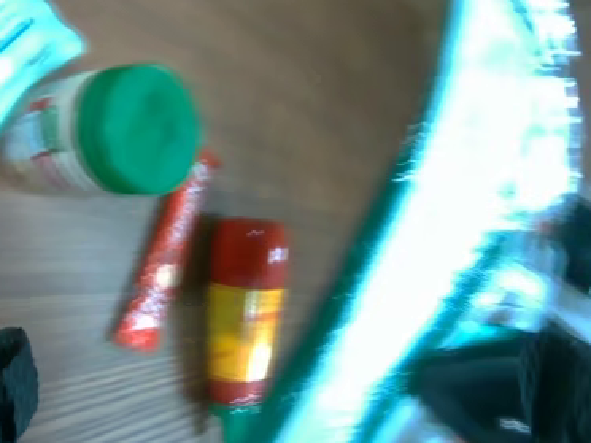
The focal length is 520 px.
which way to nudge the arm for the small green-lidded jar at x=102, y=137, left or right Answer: left
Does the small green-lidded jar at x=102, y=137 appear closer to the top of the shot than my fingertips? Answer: yes
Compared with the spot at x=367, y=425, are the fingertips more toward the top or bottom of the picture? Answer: top
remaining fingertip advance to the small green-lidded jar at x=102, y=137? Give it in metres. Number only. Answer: 0.144
